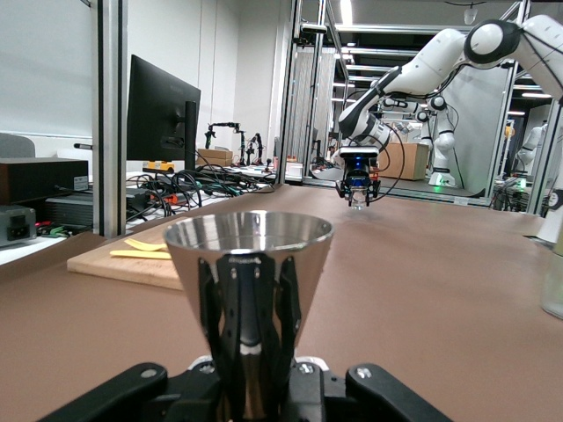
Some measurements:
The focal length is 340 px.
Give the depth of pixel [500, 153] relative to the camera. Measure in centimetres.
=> Pixel [500, 153] lies at roughly 210.6 cm from the camera.
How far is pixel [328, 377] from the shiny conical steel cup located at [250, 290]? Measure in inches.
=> Measured point to point, pixel [328, 377] and the shiny conical steel cup located at [250, 290] are 2.6 in apart.
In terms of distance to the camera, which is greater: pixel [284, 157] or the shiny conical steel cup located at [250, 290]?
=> Of the pair pixel [284, 157] and the shiny conical steel cup located at [250, 290], the one farther out is pixel [284, 157].
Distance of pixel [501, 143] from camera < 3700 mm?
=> yes
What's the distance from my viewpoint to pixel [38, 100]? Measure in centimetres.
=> Along the camera's viewing axis, pixel [38, 100] is 240.8 cm out.
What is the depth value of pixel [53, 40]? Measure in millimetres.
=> In camera coordinates, pixel [53, 40] has a depth of 2497 mm.
